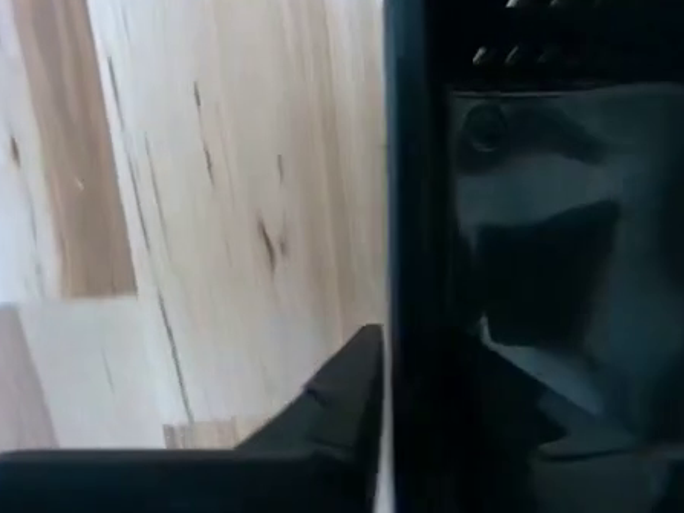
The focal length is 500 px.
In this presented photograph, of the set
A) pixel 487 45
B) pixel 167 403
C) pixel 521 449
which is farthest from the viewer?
pixel 167 403

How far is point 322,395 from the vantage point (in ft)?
0.233

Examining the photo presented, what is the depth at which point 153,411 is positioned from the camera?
14.7 centimetres

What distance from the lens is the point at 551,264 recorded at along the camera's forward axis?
0.436 feet

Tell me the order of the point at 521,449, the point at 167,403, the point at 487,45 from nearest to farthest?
the point at 521,449 → the point at 487,45 → the point at 167,403

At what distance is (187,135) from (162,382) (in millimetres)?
70

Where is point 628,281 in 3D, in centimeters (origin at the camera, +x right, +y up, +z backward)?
(8.0, -0.7, -13.3)

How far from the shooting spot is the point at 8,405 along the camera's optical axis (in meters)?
0.148

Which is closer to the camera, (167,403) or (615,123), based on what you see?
(615,123)

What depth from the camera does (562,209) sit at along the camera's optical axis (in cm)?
13.0

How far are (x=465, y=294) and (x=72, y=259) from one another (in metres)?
0.109

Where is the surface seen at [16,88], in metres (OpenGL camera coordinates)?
(-0.084, 0.043, -0.131)

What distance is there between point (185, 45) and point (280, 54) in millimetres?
24

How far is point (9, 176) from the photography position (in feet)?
0.445

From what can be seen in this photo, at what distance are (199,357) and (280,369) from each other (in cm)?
2.3

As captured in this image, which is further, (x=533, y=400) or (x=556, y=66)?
(x=556, y=66)

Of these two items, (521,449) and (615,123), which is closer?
(521,449)

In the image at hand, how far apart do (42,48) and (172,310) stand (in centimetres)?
7.4

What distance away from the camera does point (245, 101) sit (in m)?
0.130

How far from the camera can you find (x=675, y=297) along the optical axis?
0.440ft

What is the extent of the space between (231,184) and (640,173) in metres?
0.110

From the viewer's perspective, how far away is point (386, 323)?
0.453 ft

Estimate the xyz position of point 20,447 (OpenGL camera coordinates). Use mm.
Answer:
(-95, -57, -150)
